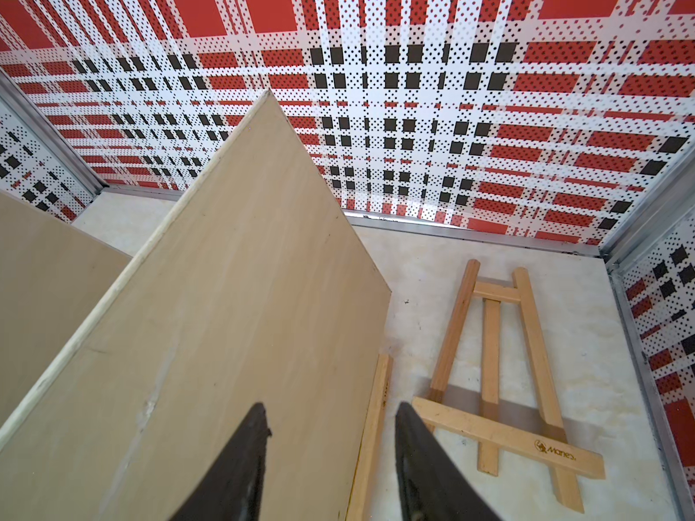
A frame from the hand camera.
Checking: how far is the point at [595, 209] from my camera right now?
approx. 50.3 centimetres
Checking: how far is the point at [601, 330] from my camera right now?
approx. 44.6 centimetres
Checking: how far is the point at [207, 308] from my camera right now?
approx. 18.3 centimetres
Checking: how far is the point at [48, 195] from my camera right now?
approx. 67.6 centimetres
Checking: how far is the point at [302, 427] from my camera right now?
approx. 25.6 centimetres
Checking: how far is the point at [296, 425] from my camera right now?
approx. 24.9 centimetres
